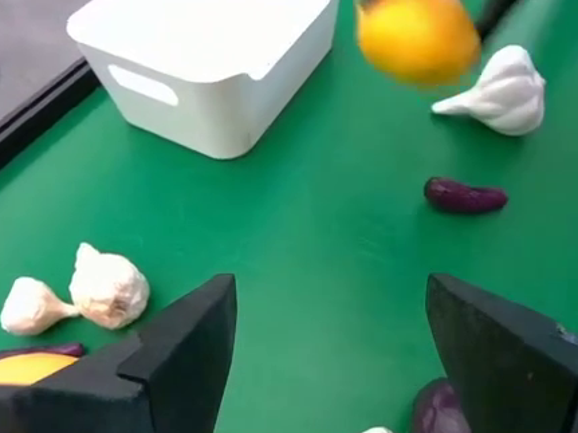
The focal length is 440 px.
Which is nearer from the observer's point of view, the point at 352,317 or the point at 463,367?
the point at 463,367

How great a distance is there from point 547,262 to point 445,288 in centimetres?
22.4

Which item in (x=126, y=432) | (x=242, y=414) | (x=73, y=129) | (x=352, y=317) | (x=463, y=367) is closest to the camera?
(x=126, y=432)

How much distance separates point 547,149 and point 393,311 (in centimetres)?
18.5

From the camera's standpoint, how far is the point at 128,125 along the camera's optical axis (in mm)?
361

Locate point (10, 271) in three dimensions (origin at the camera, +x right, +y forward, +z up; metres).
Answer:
(-0.187, 0.289, -0.037)

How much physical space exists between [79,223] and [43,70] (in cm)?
181.1

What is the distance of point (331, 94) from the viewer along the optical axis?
1.222 ft

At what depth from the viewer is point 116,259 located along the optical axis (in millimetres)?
252

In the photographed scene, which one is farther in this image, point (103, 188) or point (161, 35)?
point (161, 35)

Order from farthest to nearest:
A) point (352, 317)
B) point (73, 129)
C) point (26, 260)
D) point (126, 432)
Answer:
point (73, 129), point (26, 260), point (352, 317), point (126, 432)

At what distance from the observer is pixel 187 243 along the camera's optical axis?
0.295 meters

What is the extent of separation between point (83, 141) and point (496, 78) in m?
0.320

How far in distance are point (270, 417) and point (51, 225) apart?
0.669 ft

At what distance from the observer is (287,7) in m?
0.407

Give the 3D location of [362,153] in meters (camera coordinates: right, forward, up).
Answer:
(0.057, 0.334, 0.048)

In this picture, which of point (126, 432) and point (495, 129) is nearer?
point (126, 432)

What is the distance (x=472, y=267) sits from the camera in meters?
0.276

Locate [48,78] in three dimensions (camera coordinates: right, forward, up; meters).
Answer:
(-0.966, 1.752, 0.555)

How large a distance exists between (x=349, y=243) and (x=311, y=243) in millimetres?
25

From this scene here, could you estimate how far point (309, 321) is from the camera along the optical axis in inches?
10.27

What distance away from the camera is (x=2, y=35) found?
193.9cm

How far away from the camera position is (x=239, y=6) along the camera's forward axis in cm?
42.9
